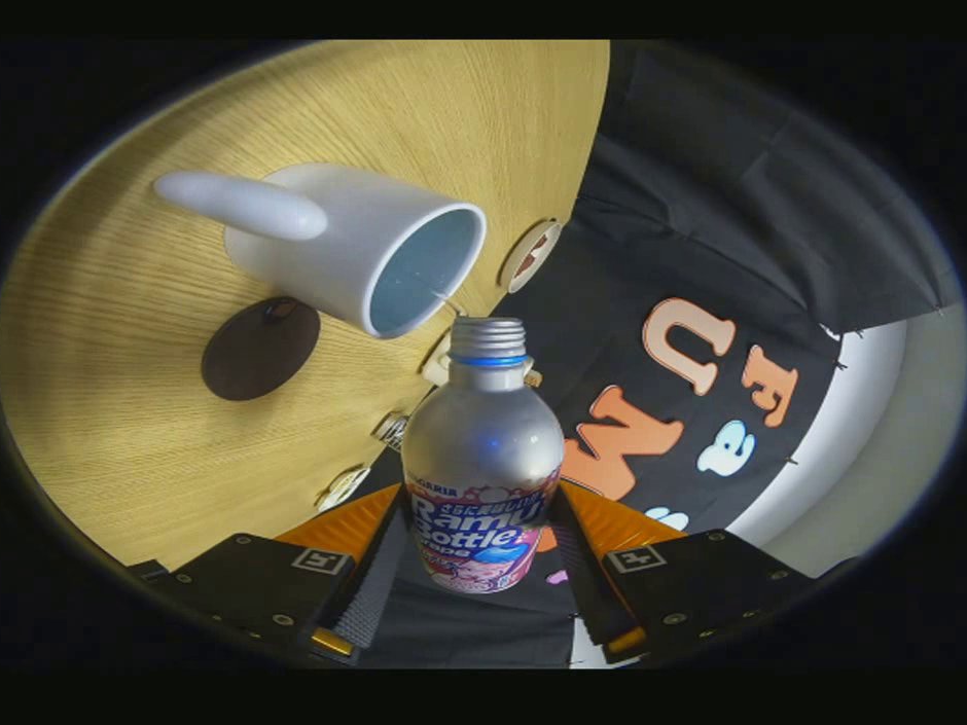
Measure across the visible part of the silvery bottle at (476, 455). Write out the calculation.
True span ≈ 5.9 cm
Endpoints: (402, 455), (562, 455)
Span in the image = 562 − 402 = 160 px
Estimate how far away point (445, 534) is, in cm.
11.5
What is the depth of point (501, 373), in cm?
11.3
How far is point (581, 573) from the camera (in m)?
0.080
